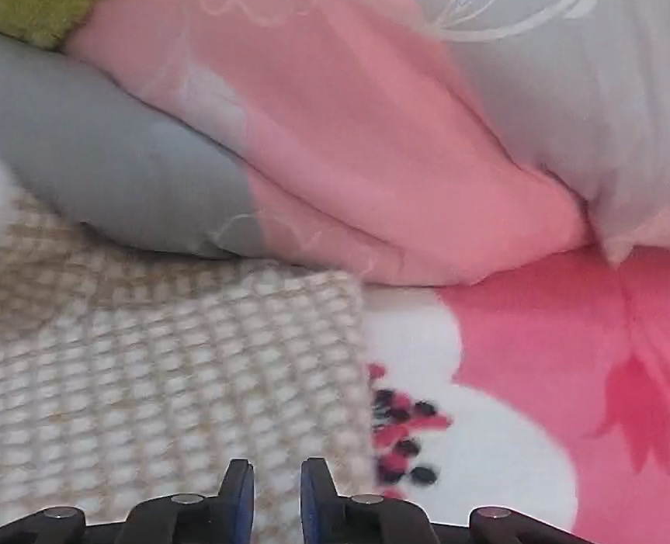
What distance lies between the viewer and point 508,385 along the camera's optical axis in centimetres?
25.5

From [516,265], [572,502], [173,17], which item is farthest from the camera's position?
[516,265]

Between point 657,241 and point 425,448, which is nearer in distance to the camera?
point 425,448

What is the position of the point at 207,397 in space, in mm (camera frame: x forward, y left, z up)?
(218, 49, -48)

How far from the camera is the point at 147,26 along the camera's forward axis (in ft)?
0.804

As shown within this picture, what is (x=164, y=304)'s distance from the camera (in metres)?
0.284

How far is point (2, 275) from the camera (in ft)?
0.833

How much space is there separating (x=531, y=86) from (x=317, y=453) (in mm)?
182

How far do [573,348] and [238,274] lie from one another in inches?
6.84

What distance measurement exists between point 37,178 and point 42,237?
0.029 meters

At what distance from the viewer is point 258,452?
0.196 meters

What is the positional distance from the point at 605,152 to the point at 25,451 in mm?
292

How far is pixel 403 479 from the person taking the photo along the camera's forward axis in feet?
0.680

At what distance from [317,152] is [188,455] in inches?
5.66

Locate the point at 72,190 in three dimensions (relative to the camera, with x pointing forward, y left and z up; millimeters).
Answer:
(255, 122, 41)

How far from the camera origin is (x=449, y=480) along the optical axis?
206 millimetres

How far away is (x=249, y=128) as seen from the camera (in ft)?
0.845

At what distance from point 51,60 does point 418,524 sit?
270 millimetres

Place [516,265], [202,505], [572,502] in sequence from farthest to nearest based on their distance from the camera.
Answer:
[516,265] → [572,502] → [202,505]

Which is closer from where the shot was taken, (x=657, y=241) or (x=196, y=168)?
(x=196, y=168)

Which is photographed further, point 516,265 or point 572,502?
point 516,265

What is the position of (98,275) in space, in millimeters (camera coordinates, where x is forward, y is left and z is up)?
(279, 119, 0)

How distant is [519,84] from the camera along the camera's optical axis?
0.244 metres
